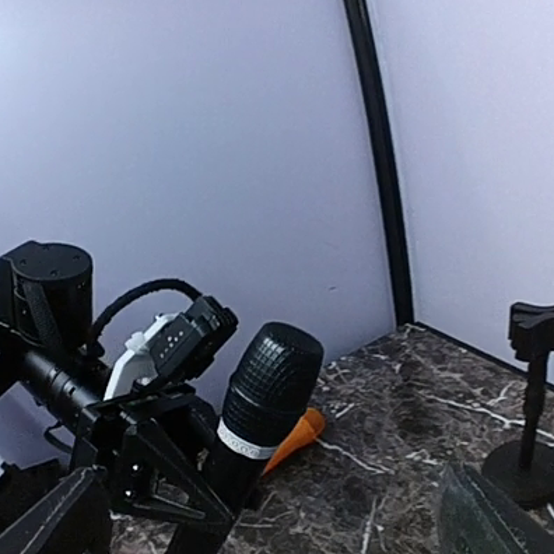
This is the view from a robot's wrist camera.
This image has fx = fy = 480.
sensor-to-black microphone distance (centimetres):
23.7
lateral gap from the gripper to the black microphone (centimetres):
0.2 right
